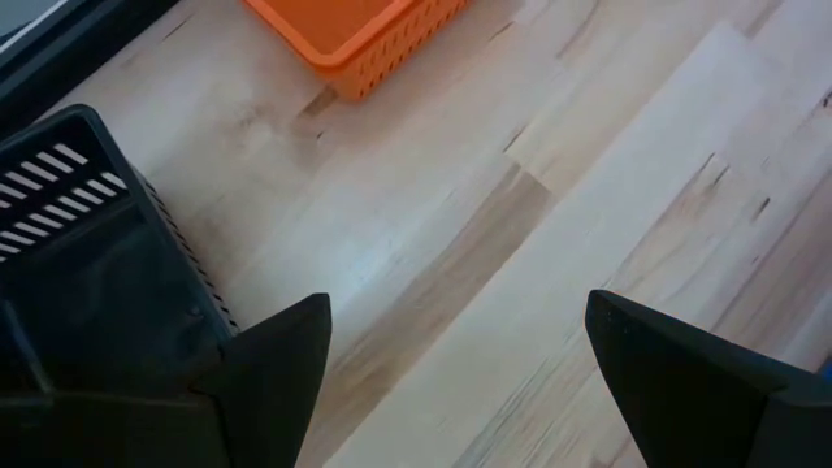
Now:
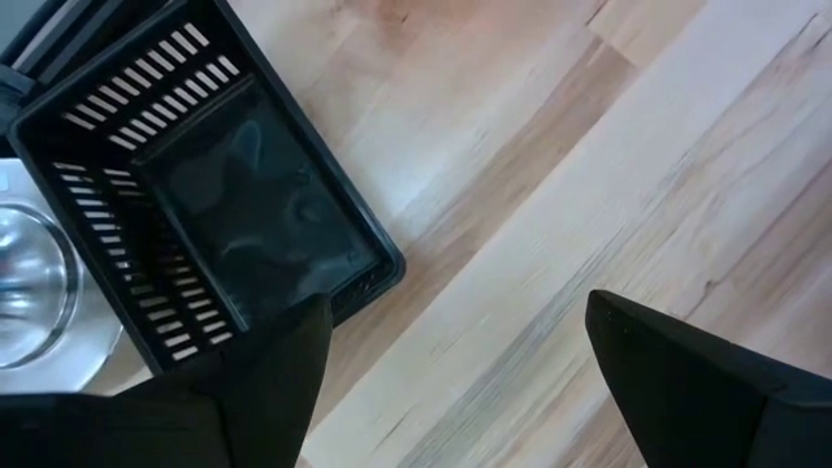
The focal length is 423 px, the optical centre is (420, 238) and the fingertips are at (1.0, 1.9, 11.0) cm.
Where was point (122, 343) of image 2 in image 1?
out of view
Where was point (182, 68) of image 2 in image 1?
[54, 186]
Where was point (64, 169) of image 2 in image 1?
out of view
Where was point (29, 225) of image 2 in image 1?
out of view
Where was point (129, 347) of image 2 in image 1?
out of view
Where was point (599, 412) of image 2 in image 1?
out of view
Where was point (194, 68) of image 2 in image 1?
[70, 185]
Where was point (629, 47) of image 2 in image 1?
[546, 175]
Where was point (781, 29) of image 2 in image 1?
[684, 167]
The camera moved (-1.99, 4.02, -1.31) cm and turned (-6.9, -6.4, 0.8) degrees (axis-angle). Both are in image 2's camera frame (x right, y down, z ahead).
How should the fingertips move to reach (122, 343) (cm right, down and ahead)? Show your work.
Same point in image 1: out of view, so can't triangulate
Depth by eye ≈ 21.4 cm
Right of the camera ≈ -15.3 cm
Down from the camera ≈ 5.4 cm
Offset = (right, down, depth) − fingertips = (-15.3, 5.4, 21.4) − (1.0, 1.9, 11.0) = (-16.3, 3.5, 10.4) cm
Would closing now pinch that exact spot? no
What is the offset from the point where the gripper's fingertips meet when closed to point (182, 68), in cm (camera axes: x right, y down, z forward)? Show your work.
Same point in image 1: (54, 186)
Lens distortion: small
With the camera's turn undone = (54, 186) rotated by (6.9, 6.4, -0.8) degrees = (122, 144)
Shift in y = 144 − 68 = 76 px
Pixels from centre = 144 − 238 = -94 px
Depth = (focal length × move down − pixels from centre × move ahead) ÷ shift = (423 × 4.02 − (-94) × (-1.31)) ÷ 76 = (1700.46 − 123.14) ÷ 76 = 1577.32 ÷ 76 = 20.8 cm
Right of the camera ≈ -11.8 cm
Down from the camera ≈ -8.5 cm
Offset = (right, down, depth) − fingertips = (-11.8, -8.5, 20.8) − (1.0, 1.9, 11.0) = (-12.8, -10.4, 9.8) cm
Would closing now pinch that exact spot? no
